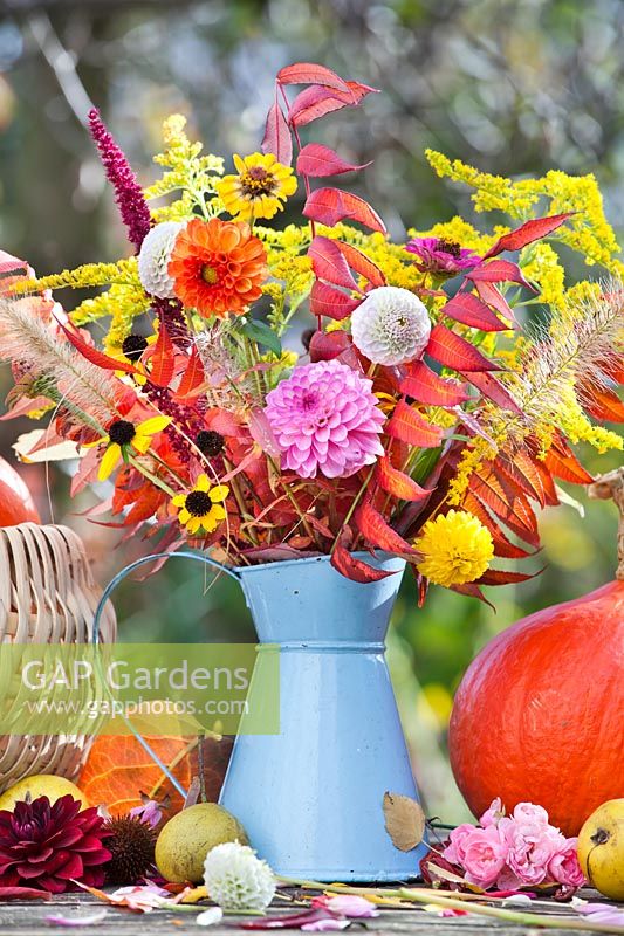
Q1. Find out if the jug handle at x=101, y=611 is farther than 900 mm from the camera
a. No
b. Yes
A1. b

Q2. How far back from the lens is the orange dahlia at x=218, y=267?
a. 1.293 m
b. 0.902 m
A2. a

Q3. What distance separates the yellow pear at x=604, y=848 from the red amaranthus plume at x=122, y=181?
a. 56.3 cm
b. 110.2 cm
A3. a

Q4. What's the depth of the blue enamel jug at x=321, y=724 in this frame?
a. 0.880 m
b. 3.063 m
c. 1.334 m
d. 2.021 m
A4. c

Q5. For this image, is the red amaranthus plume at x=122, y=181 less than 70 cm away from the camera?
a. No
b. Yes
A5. a

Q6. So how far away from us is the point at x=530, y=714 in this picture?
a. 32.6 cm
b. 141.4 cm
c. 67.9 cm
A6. b

